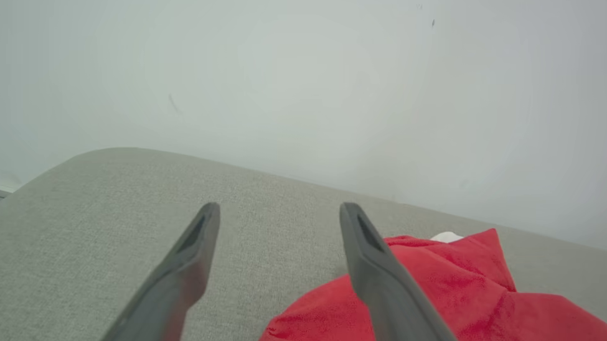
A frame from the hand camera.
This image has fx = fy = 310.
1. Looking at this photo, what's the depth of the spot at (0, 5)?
42.4cm
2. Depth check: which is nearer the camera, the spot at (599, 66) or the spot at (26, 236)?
The spot at (26, 236)
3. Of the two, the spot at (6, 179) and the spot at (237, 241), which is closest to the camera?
The spot at (237, 241)
